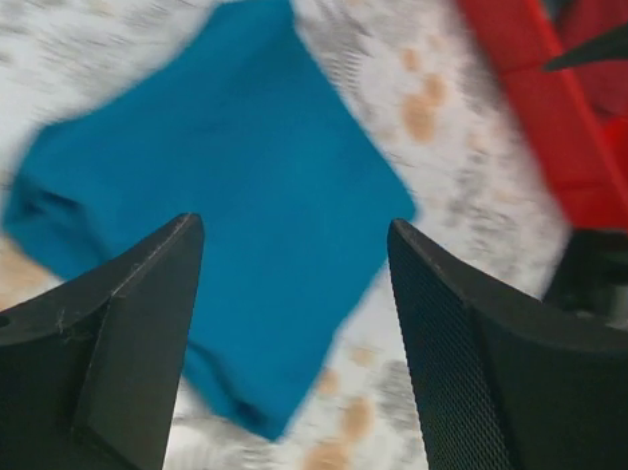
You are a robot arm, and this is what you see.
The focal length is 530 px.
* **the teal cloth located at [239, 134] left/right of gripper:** left
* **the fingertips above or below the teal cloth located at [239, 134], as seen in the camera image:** below
